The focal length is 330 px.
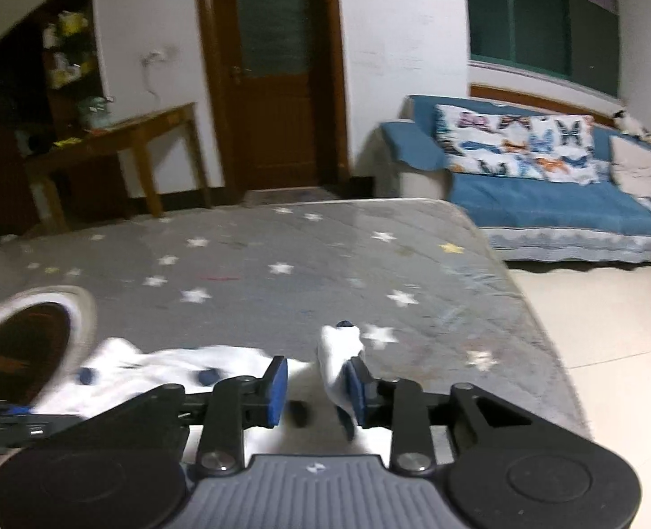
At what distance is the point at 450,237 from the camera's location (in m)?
0.385

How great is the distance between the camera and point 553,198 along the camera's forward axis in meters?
1.364

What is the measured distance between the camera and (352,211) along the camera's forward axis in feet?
1.505

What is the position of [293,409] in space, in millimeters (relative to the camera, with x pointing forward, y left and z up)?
(168, 17, -79)

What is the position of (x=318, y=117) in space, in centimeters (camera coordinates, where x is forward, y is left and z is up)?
(219.0, 4.4, 104.4)

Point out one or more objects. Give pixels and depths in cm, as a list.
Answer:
- wooden door [275, 80]: 205.8 cm
- blue sofa [553, 202]: 132.4 cm
- butterfly-print pillow [518, 148]: 166.0 cm
- wooden side table [128, 139]: 128.3 cm

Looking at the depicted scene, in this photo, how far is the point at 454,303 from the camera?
28.2cm

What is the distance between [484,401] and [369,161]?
220.4 centimetres

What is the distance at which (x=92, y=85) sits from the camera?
6.178ft

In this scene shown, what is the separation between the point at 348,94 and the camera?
189.7cm

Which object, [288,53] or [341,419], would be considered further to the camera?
[288,53]

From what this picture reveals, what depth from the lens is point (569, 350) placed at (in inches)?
38.57

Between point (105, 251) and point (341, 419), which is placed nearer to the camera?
point (341, 419)

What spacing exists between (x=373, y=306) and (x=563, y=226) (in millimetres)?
1471

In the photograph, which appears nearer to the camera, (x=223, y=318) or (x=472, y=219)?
(x=223, y=318)

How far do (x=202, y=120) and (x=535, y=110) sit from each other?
2.249 m

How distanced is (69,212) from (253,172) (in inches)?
78.37

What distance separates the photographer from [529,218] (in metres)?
1.269
